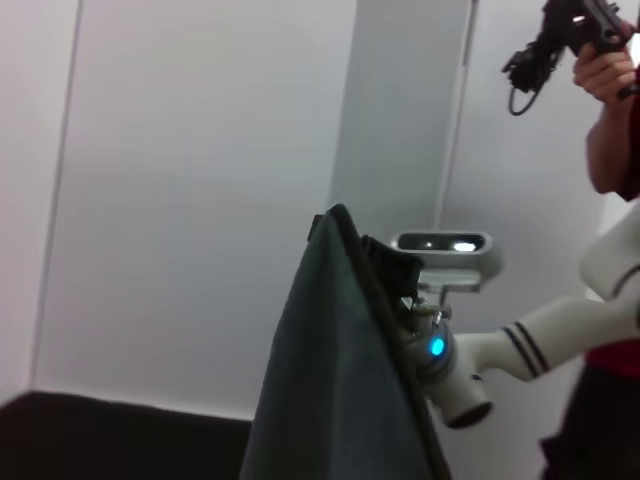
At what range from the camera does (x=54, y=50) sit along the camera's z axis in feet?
2.525

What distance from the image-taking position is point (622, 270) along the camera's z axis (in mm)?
772

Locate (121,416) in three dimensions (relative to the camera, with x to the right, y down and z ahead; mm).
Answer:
(-265, 241, 850)

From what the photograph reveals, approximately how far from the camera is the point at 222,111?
2.786 ft

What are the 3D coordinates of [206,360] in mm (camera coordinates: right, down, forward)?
(-155, 171, 885)

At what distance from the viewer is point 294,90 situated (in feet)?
2.838

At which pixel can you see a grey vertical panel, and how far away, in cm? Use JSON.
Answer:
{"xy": [400, 120], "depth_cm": 92.4}

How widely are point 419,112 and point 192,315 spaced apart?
0.455 m

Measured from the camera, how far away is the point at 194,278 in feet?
2.849

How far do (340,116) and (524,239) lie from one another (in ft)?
1.214

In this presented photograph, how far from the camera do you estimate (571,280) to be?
1.022 m

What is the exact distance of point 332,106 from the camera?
2.884 ft

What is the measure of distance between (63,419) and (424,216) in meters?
0.592

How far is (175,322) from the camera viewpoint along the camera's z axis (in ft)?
2.858

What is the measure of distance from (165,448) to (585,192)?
0.757m
